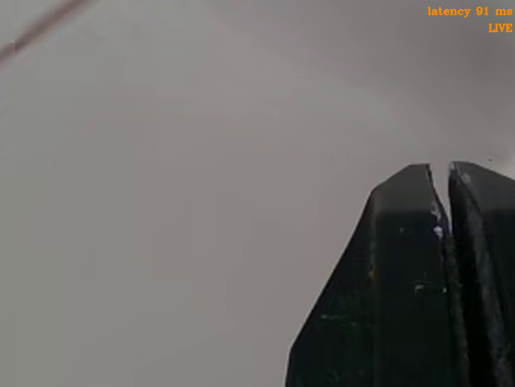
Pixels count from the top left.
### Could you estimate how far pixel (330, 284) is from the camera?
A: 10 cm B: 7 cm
B

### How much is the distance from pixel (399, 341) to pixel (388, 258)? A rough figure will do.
1 cm

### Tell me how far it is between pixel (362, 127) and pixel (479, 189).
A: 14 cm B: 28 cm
A

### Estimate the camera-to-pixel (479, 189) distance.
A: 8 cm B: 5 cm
A

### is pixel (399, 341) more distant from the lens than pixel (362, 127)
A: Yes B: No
B

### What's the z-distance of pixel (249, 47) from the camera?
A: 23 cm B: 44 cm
A

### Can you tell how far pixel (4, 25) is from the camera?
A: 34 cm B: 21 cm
B

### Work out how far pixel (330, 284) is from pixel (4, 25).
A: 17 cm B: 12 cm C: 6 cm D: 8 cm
A

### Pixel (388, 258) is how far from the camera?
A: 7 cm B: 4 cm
A

